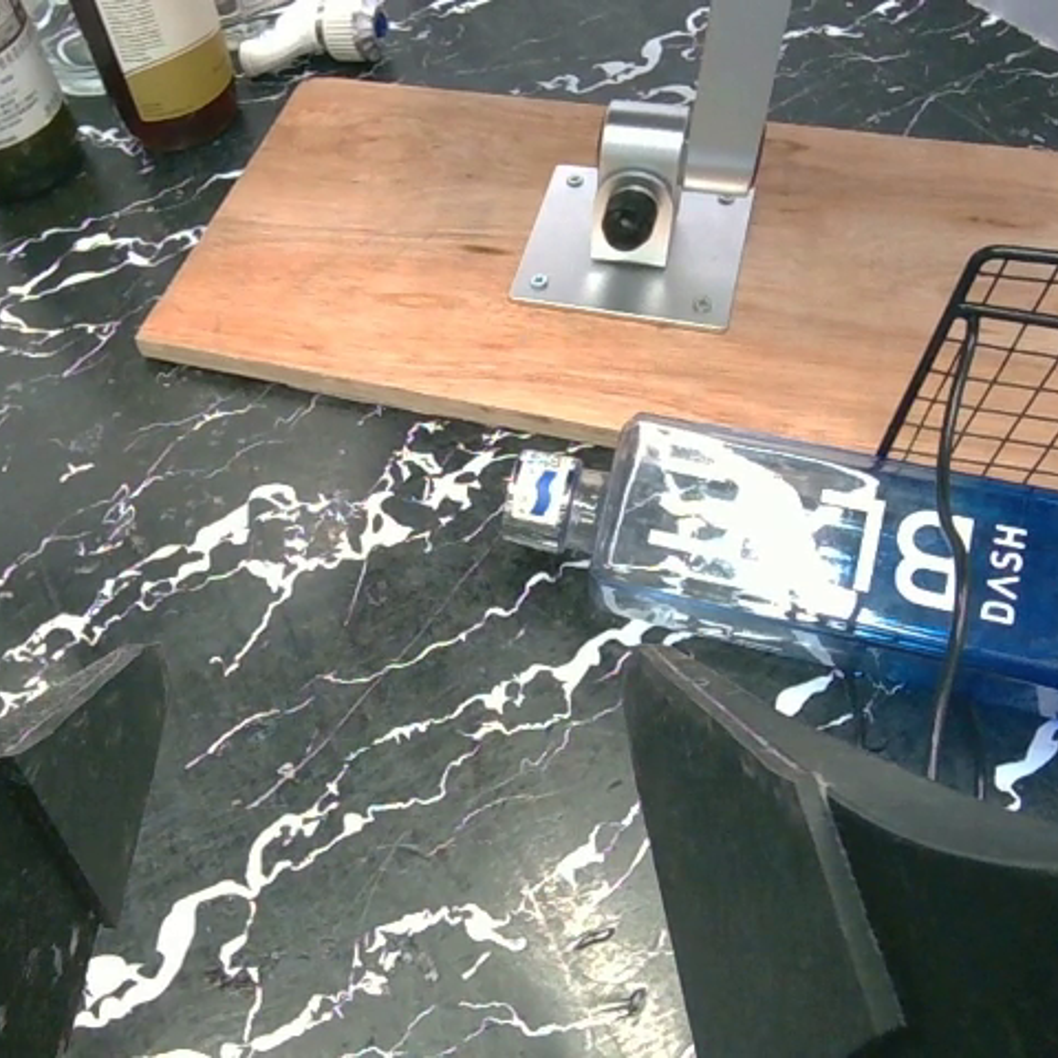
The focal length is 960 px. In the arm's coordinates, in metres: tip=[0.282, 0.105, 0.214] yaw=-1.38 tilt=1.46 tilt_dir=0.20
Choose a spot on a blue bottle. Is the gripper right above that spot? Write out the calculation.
Blue bottle: at (763, 541)
Spot straight below the gripper: (453, 932)
Error right in the picture ≈ 0.104 m
Error up in the picture ≈ 0.094 m
Picture right, in the arm's axes = (cos(yaw), sin(yaw)) = (cos(-1.38), sin(-1.38)) = (0.190, -0.982)
Picture up, in the arm's axes = (-sin(yaw), cos(yaw)) = (0.982, 0.190)
Move = error right × picture right + error up × picture up = 0.104 × (0.190, -0.982) + 0.094 × (0.982, 0.190) = (0.112, -0.084) m
Target = tip + move = (0.282, 0.105) + (0.112, -0.084) = (0.394, 0.021) m
Distance to move = √(0.112² + (-0.084)²) = 0.140 m
Lined up (within 0.02 m)? 0.140 ≥ 0.02, so no
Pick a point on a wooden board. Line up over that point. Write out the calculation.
Wooden board: at (336, 296)
Spot straight below the gripper: (453, 932)
Error right in the picture ≈ -0.044 m
Error up in the picture ≈ 0.290 m
Picture right, in the arm's axes = (cos(yaw), sin(yaw)) = (cos(-1.38), sin(-1.38)) = (0.190, -0.982)
Picture up, in the arm's axes = (-sin(yaw), cos(yaw)) = (0.982, 0.190)
Move = error right × picture right + error up × picture up = -0.044 × (0.190, -0.982) + 0.290 × (0.982, 0.190) = (0.276, 0.098) m
Target = tip + move = (0.282, 0.105) + (0.276, 0.098) = (0.558, 0.203) m
Distance to move = √(0.276² + 0.098²) = 0.293 m
Lined up already (within 0.02 m)? 0.293 ≥ 0.02, so no
